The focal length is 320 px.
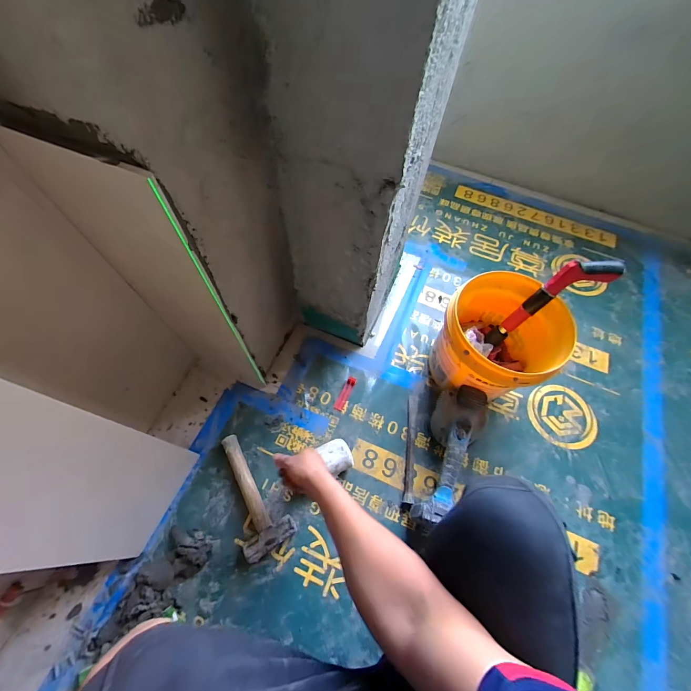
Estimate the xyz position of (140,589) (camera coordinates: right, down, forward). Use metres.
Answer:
(-0.380, 0.453, 0.590)

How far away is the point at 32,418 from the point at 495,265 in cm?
107.4

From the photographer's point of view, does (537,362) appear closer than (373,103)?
No

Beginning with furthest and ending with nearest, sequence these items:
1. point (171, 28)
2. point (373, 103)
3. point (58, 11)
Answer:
1. point (373, 103)
2. point (171, 28)
3. point (58, 11)

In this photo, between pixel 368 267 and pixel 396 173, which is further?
pixel 368 267

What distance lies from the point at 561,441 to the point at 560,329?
30.3cm

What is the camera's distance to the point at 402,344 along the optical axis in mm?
861

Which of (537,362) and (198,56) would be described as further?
(537,362)

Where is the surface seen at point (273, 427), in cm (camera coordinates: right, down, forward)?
(-16.9, 19.3, 74.8)

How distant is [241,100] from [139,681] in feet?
1.83

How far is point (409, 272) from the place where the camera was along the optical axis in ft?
3.17

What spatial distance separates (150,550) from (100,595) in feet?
0.34

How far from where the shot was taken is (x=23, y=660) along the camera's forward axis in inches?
21.76

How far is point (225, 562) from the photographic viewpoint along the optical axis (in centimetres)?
62.5

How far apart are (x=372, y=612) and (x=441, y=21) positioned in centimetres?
61.0

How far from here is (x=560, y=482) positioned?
2.393 feet

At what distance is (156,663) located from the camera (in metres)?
0.25

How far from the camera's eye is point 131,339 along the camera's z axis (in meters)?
0.58

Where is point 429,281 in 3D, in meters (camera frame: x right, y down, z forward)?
(0.250, -0.192, 0.948)

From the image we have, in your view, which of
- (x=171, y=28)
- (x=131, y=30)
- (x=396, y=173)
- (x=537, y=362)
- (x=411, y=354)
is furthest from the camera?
(x=411, y=354)

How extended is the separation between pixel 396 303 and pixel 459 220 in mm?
404

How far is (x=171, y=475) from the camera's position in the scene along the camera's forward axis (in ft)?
2.17

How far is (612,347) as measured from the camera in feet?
2.87
